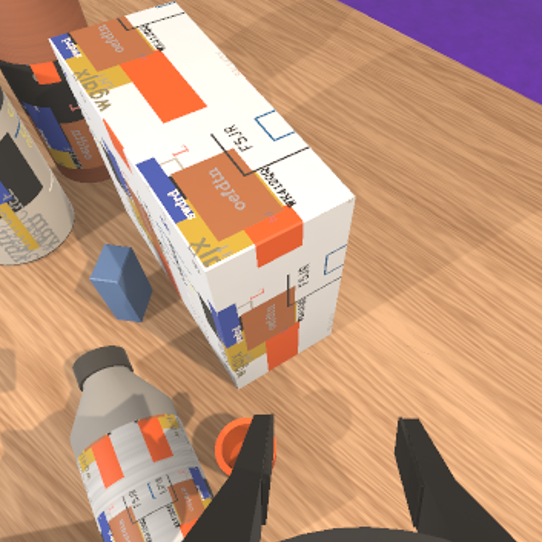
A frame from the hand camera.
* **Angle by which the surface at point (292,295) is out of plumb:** 0°
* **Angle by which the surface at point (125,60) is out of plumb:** 90°
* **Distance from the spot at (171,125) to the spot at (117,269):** 3.9 in
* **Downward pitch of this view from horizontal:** 56°
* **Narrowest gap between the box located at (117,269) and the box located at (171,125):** 0.5 in
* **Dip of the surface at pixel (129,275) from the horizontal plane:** 89°
